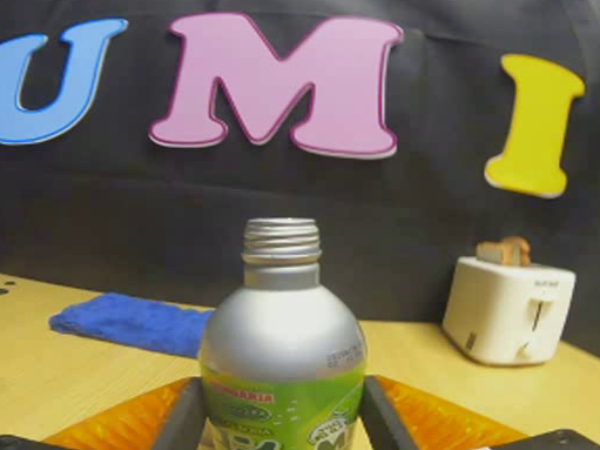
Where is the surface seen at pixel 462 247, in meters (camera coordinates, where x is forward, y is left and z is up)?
(0.509, -0.239, -0.034)

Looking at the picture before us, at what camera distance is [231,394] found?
101mm

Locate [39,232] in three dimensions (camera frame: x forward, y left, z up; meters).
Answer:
(0.487, 0.415, -0.006)

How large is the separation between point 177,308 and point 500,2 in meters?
0.746

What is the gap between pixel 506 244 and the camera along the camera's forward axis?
0.474 meters

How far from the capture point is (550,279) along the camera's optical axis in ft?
1.253

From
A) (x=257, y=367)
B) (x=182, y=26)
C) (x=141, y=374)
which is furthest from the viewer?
(x=182, y=26)

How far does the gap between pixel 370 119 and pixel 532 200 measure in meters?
0.288

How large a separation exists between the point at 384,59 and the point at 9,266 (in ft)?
2.329

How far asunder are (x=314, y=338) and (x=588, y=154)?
636mm

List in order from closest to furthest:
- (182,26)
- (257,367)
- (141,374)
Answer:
(257,367), (141,374), (182,26)

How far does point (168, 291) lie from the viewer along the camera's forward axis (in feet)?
1.687

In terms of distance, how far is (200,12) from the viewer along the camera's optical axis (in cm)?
43.2

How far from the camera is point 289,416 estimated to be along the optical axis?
0.099 meters

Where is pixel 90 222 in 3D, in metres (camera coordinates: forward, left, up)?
(0.485, 0.307, 0.008)

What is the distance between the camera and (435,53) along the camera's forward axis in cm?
45.4

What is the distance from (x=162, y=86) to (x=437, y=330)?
56.3 centimetres

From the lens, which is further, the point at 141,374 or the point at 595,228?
the point at 595,228

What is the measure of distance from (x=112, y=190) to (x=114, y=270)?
13.7 cm

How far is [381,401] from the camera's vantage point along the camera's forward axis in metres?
0.109

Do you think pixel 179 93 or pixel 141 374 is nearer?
pixel 141 374

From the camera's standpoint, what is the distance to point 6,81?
41.1 centimetres

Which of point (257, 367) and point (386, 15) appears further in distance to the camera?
point (386, 15)
